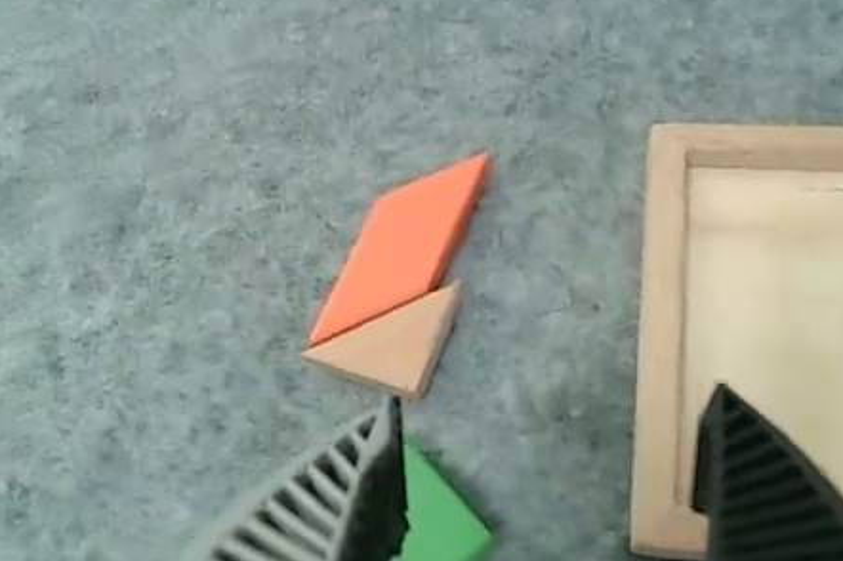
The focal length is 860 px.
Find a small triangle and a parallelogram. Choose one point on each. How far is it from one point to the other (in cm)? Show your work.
Small triangle: at (391, 348), depth ≈ 21.9 cm
Parallelogram: at (403, 243), depth ≈ 23.0 cm
Gap across the image ≈ 2.7 cm
Depth gap = 23.0 - 21.9 = 1.1 cm
Distance = √(gap across the image² + depth gap²) = √(2.7² + 1.1²) = 2.9 cm
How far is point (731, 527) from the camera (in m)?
0.10
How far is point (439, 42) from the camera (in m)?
0.27
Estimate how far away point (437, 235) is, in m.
0.23
